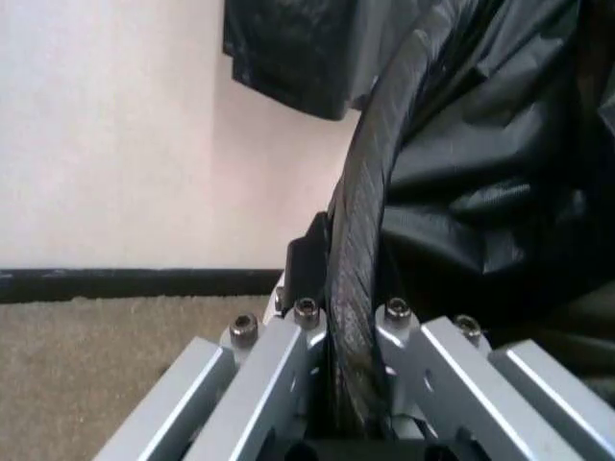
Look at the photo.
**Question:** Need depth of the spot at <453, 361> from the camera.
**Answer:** roughly 6.6 cm

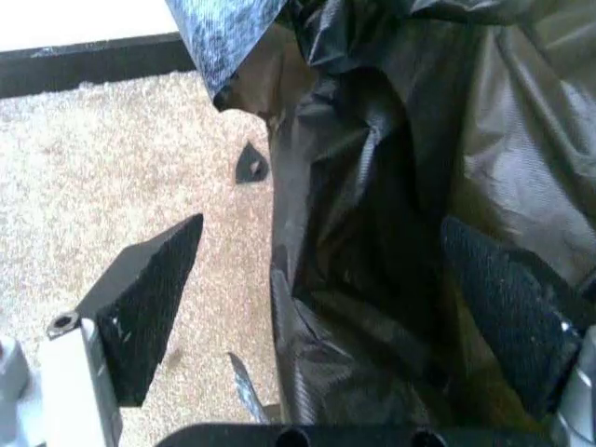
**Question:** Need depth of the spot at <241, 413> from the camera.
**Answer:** roughly 32.2 cm

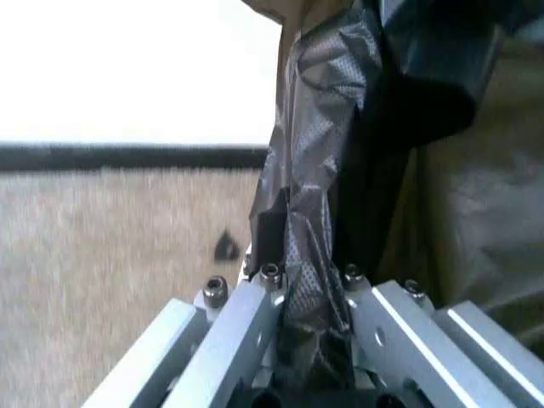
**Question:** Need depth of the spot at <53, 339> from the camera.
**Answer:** roughly 39.6 cm

